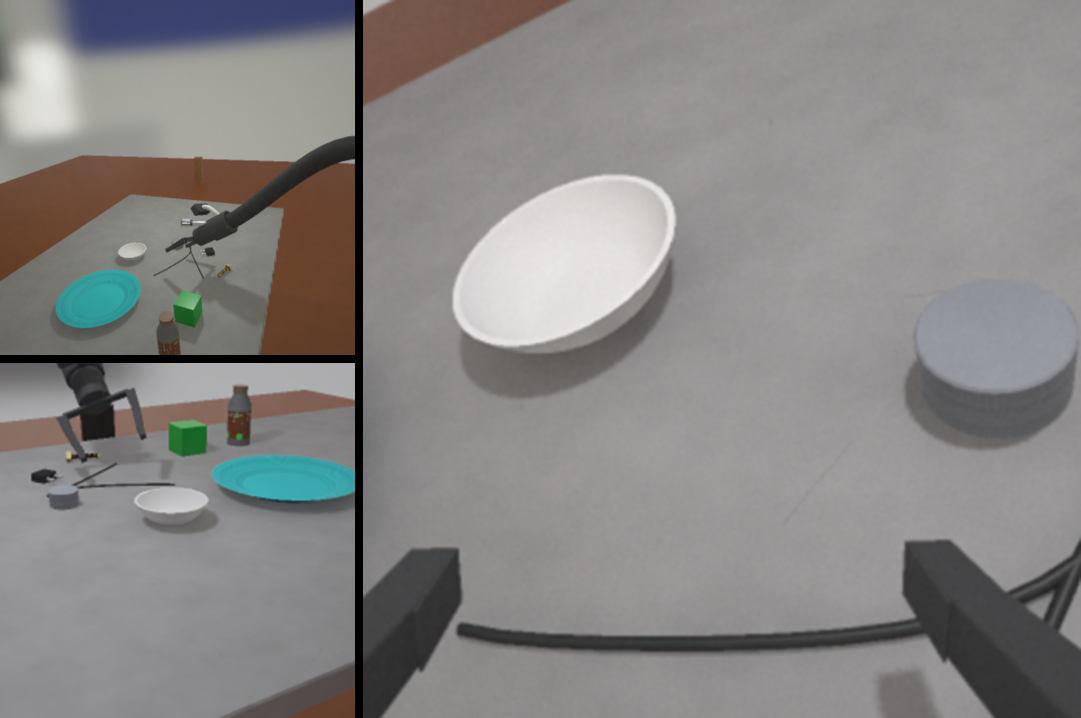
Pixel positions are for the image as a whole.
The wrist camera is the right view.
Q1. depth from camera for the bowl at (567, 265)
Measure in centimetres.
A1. 32.4 cm

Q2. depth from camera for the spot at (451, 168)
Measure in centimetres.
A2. 43.2 cm

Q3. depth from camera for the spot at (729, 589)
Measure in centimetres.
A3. 20.6 cm

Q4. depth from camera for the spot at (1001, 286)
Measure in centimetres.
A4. 21.7 cm

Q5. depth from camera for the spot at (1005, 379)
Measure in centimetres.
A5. 19.6 cm

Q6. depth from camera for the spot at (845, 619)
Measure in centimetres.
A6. 19.2 cm

